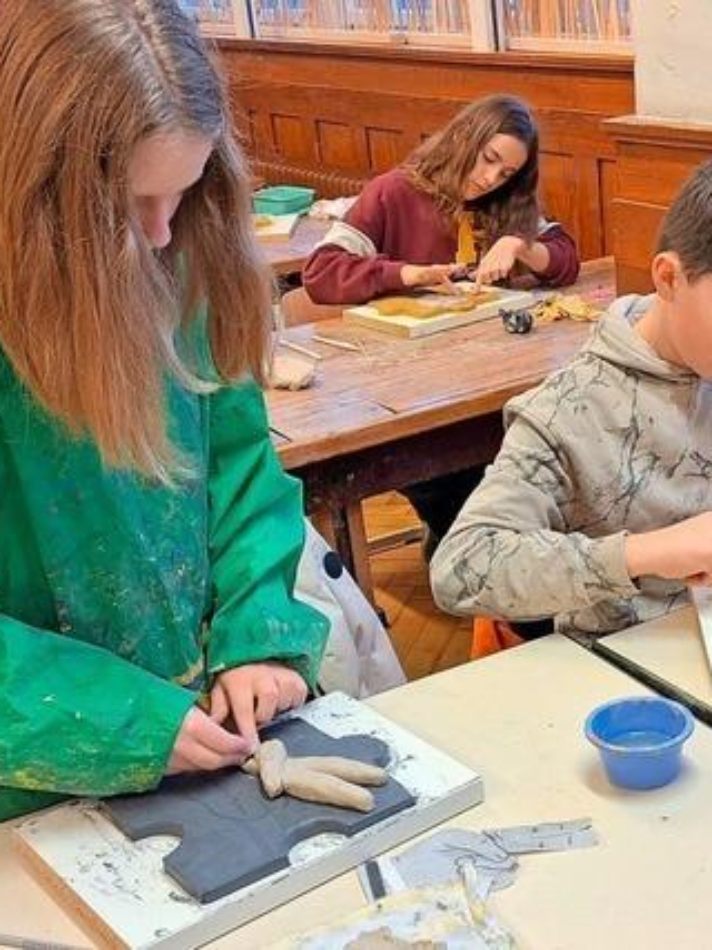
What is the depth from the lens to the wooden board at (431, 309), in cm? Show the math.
Opposite edges: (343, 313), (544, 295)
True size parallel to the image plane ≈ 40.0 cm
Size in pixels = √((544 − 343)² + (313 − 295)²) = 202 px
Focal length ≈ 1330 px
Distance = focal length × true size ÷ size in pixels = 1330 × 40.0 ÷ 202 = 263.4 cm
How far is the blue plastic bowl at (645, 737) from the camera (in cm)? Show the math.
Opposite edges: (583, 730), (694, 730)
True size parallel to the image plane ≈ 9.9 cm
Size in pixels = 694 − 583 = 111 px
Distance = focal length × true size ÷ size in pixels = 1330 × 9.9 ÷ 111 = 118.6 cm
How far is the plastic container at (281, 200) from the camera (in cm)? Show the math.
Opposite edges: (253, 200), (315, 200)
True size parallel to the image plane ≈ 20.3 cm
Size in pixels = 315 − 253 = 62 px
Distance = focal length × true size ÷ size in pixels = 1330 × 20.3 ÷ 62 = 435.5 cm
